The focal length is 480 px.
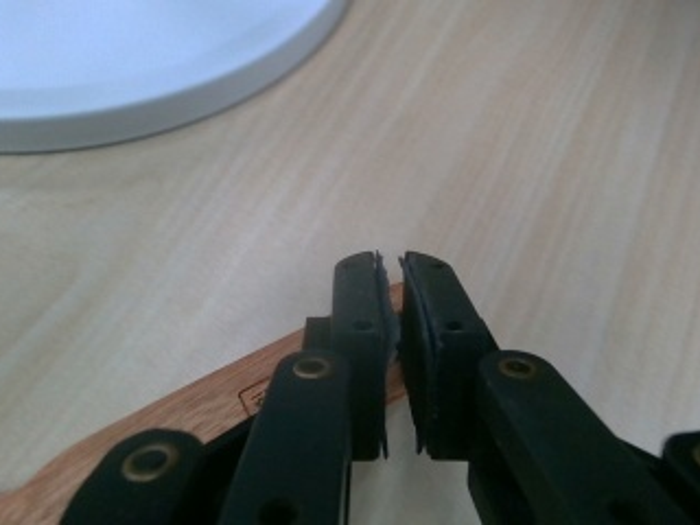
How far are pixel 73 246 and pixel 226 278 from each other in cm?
3.9

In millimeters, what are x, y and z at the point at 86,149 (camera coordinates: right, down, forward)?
(-72, -31, 128)

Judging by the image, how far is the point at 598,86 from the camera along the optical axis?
0.16 m

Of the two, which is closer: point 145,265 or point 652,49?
point 145,265

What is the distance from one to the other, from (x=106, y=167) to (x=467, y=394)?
10.9 centimetres

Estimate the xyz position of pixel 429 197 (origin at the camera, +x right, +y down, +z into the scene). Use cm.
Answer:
(2.3, -1.8, 13.6)

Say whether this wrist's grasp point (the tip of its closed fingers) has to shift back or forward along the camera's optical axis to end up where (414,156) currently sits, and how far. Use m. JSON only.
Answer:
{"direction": "forward", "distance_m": 0.028}

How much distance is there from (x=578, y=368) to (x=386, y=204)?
0.07 m

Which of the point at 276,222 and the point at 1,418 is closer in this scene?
the point at 1,418

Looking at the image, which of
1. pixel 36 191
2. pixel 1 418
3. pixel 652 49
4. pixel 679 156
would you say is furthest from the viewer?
pixel 652 49

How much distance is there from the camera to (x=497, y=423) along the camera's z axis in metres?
0.06

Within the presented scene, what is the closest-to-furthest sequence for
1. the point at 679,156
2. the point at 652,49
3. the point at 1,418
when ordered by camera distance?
1. the point at 1,418
2. the point at 679,156
3. the point at 652,49

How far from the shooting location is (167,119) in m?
0.13

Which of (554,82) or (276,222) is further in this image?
(554,82)

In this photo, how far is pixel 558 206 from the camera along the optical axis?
141 mm

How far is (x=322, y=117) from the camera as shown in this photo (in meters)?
0.14

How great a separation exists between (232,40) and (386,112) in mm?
49

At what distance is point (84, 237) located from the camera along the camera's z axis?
11.8cm

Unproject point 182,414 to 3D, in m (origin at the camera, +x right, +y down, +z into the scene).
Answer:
(-0.031, 0.028, 0.086)

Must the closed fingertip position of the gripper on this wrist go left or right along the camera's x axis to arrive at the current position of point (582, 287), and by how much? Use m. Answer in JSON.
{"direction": "right", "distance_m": 0.056}

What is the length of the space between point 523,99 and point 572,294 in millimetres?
68

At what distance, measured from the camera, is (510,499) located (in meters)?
0.07

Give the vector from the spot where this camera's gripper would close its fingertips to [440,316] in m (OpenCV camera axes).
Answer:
(0.007, 0.001, -0.036)

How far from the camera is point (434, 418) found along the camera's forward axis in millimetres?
76

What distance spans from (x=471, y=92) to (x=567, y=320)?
0.08 metres

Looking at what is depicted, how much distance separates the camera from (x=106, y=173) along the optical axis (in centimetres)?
12.5

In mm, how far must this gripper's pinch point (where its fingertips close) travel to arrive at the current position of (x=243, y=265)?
36
